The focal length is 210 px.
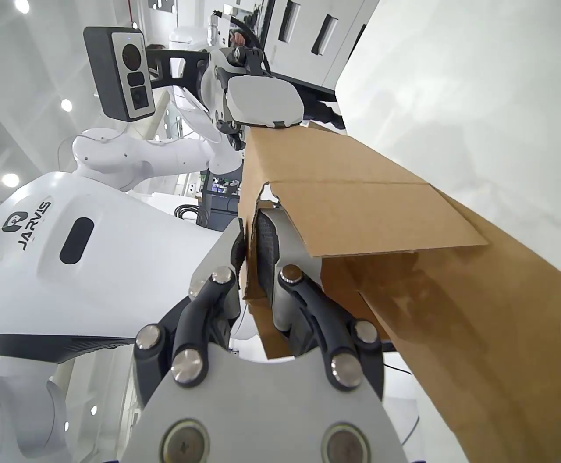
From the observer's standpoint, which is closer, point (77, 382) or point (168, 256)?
point (168, 256)

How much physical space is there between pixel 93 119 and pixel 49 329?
529.2 centimetres

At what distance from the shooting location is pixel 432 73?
0.926 feet

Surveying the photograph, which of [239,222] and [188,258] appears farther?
[188,258]

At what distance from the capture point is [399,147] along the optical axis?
13.26 inches

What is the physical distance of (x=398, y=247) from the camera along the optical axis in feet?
0.266

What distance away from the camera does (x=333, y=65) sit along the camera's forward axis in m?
0.742

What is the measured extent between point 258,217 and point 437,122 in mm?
319

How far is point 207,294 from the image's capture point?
7.8 cm

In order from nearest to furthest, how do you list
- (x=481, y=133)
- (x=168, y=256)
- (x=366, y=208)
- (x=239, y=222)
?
(x=366, y=208) → (x=239, y=222) → (x=481, y=133) → (x=168, y=256)

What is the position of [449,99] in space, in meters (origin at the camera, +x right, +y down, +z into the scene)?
(0.240, -0.167, 0.256)

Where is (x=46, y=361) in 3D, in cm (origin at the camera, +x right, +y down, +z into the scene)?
(-29.6, 18.2, 25.6)

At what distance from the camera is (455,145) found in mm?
246

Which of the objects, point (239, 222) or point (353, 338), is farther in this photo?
point (239, 222)

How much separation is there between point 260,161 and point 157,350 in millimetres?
92

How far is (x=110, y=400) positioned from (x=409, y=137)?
6019 mm

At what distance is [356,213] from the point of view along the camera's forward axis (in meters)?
0.093

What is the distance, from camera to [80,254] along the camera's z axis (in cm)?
27.1

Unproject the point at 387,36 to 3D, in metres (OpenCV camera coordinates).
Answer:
(0.235, -0.373, 0.381)

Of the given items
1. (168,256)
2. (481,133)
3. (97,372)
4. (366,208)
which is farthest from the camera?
(97,372)

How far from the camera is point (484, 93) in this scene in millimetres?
212

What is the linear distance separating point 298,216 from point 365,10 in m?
0.864

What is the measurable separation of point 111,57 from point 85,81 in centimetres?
530.6
